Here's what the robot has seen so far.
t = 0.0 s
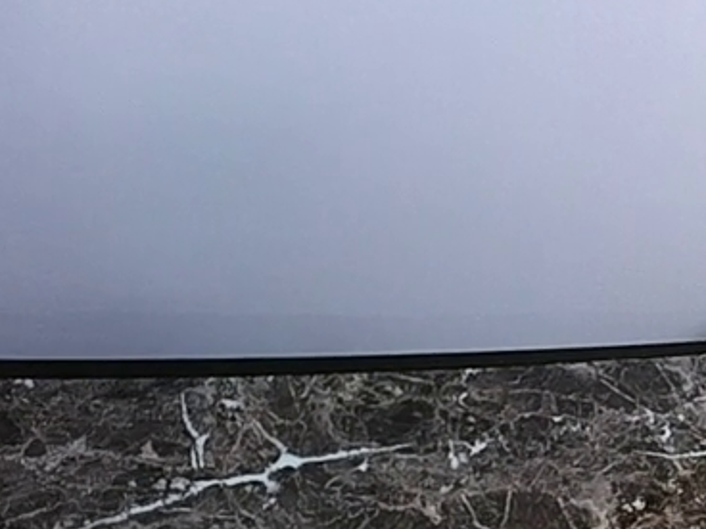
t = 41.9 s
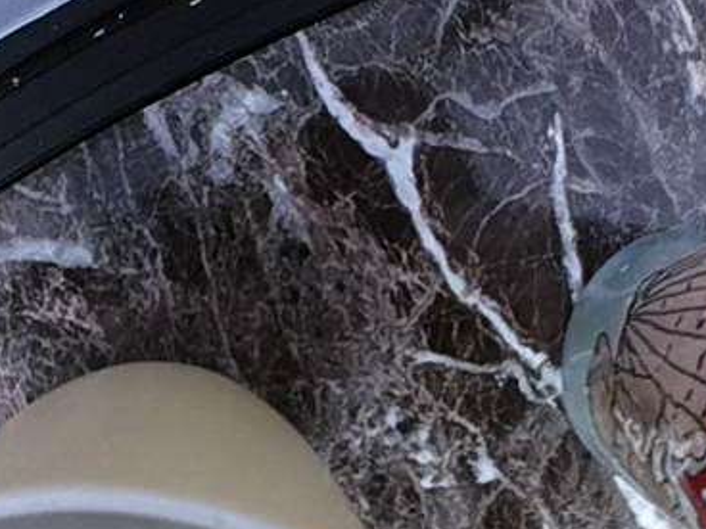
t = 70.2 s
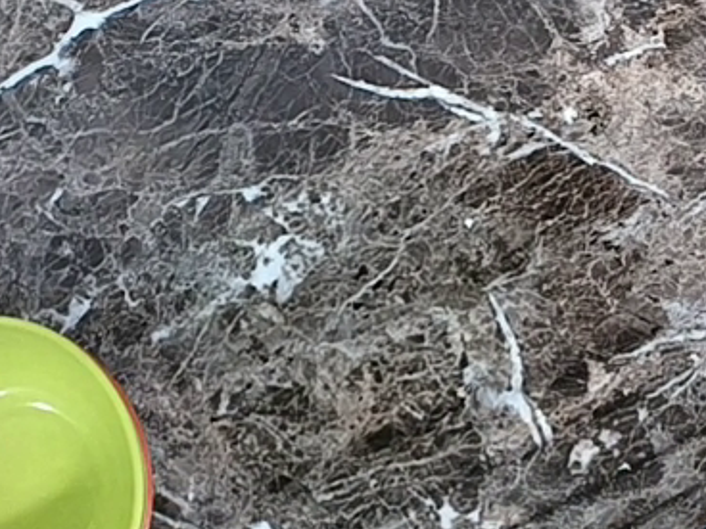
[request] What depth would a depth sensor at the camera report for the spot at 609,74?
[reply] 311 millimetres.
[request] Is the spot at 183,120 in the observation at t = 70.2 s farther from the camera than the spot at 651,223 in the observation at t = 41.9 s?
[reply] Yes.
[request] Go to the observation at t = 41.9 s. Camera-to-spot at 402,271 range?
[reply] 168 millimetres.
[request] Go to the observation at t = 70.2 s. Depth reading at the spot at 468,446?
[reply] 271 millimetres.
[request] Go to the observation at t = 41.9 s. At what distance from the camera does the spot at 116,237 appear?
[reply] 153 millimetres.
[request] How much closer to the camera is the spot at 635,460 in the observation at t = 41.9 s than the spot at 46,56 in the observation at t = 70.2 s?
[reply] 157 millimetres.
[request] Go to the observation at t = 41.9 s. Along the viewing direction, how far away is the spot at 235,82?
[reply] 155 millimetres.
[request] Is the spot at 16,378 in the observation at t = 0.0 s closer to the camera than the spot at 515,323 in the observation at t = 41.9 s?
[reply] No.
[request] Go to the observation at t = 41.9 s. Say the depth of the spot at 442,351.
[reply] 172 millimetres.
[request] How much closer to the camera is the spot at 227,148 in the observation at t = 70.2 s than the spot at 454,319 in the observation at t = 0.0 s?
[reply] 313 millimetres.
